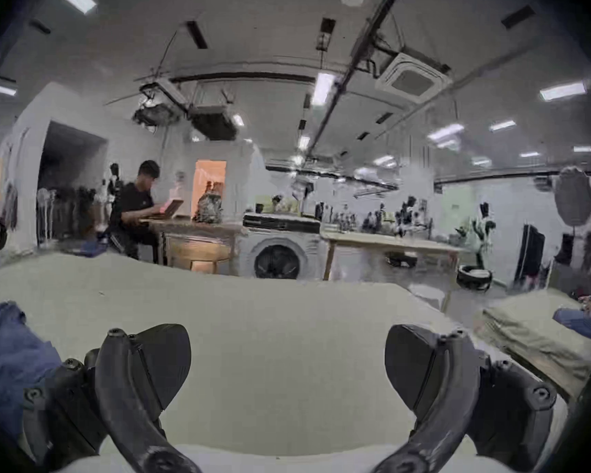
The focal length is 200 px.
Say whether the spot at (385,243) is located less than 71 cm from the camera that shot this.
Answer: Nope.
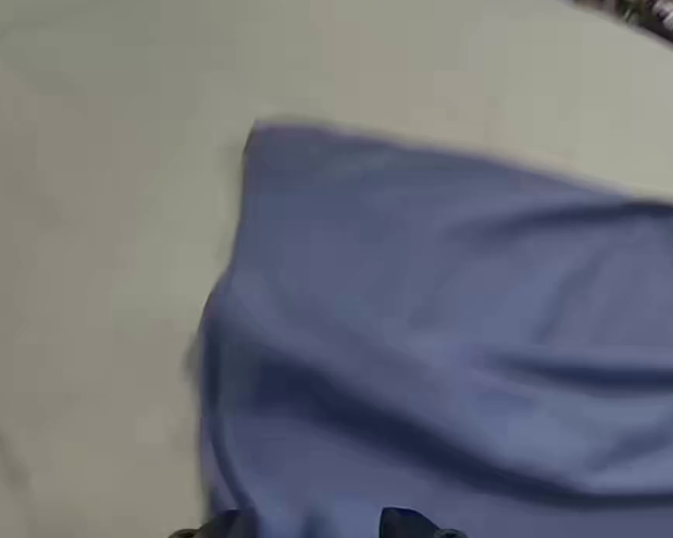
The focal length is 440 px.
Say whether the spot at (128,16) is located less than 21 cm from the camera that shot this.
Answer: Nope.
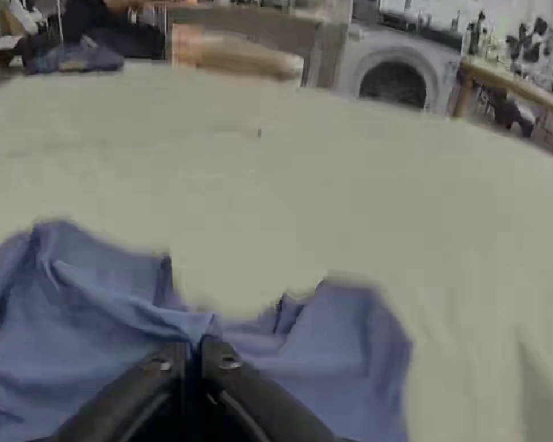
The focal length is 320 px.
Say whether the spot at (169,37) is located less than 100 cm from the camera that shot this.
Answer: Nope.
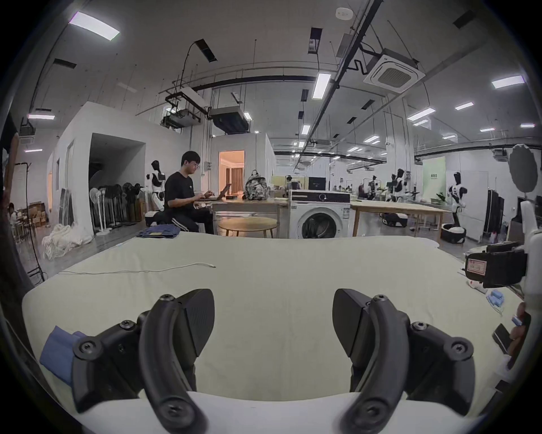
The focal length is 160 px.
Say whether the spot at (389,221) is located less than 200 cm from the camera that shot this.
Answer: Nope.
